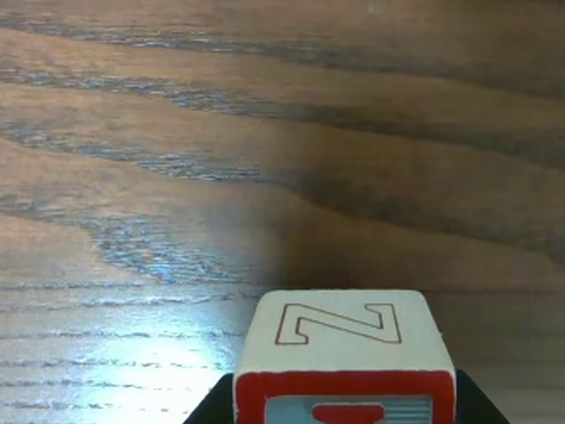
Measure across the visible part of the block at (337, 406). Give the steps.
Real size: about 2.9 cm
Edges: (234, 406), (453, 406)
Size in pixels = 453 - 234 = 219 px
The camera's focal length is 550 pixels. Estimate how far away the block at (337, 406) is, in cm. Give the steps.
Distance from the camera = focal length * real size / size in pixels = 550 * 2.9 / 219 = 7.3 cm
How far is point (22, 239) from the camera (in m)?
0.113
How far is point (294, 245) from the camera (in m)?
0.111
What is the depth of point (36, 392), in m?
0.115
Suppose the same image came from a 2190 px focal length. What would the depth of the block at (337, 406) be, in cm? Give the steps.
Distance from the camera = focal length * real size / size in pixels = 2190 * 2.9 / 219 = 29.0 cm
